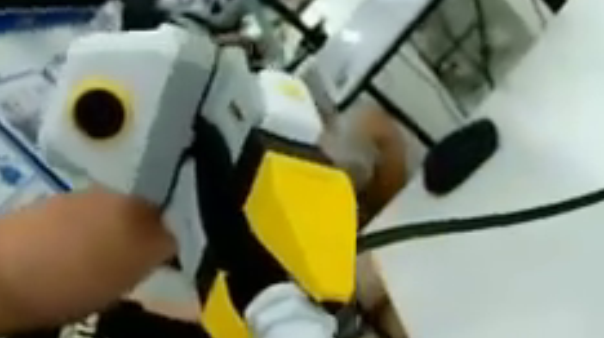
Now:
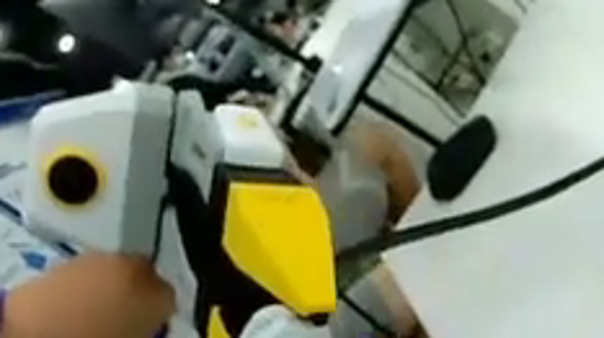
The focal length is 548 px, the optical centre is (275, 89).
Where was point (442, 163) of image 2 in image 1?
[439, 157]
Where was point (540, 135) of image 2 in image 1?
[546, 152]
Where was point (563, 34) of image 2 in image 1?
[583, 57]
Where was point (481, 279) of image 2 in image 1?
[461, 281]
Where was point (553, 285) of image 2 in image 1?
[533, 302]
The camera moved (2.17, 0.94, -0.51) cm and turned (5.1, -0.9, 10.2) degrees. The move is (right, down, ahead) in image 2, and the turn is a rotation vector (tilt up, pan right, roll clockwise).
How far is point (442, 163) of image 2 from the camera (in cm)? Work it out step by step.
Match in image 1: (439, 157)
Lens distortion: too large to triangulate
Depth ≈ 54.7 cm
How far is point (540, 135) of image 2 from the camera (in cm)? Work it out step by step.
Match in image 1: (546, 152)
Lens distortion: too large to triangulate
Depth ≈ 44.4 cm
